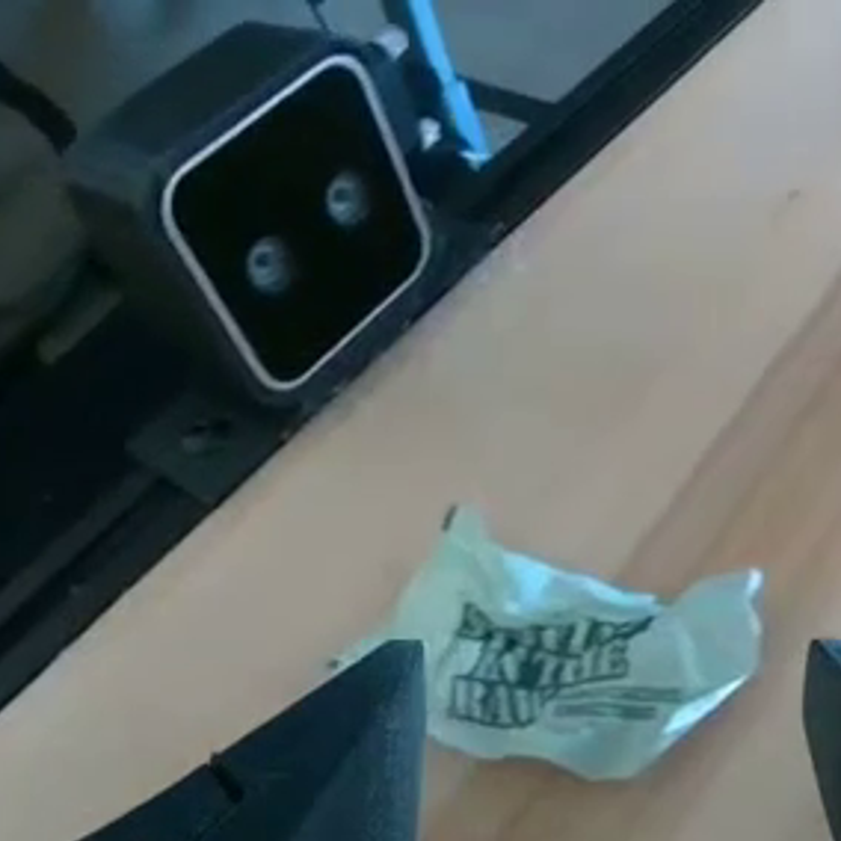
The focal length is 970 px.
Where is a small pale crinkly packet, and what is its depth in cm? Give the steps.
Location: (581, 670)
Edge pixels: (396, 616), (735, 689)
Apparent size = √((735 − 396)² + (689 − 616)²) = 347 px
True size ≈ 4.9 cm
Distance = focal length × true size ÷ apparent size = 970 × 4.9 ÷ 347 = 13.7 cm
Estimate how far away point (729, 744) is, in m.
0.130
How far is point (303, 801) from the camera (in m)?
0.070
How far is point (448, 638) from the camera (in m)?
0.139
